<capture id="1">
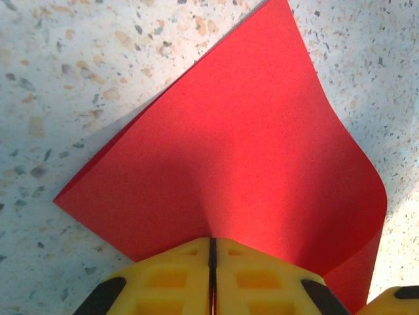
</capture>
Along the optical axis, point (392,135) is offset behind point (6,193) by 78 mm.
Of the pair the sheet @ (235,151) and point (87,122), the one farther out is the sheet @ (235,151).
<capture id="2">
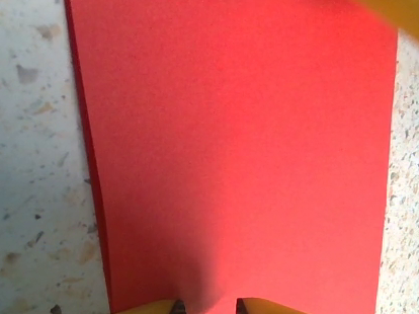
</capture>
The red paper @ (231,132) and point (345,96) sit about 43 mm from each other.
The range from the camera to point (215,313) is 99 mm.
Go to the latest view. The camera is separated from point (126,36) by 68 mm.
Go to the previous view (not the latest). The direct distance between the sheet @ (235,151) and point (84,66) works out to 53 mm.
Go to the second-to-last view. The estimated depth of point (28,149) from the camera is 63 mm.
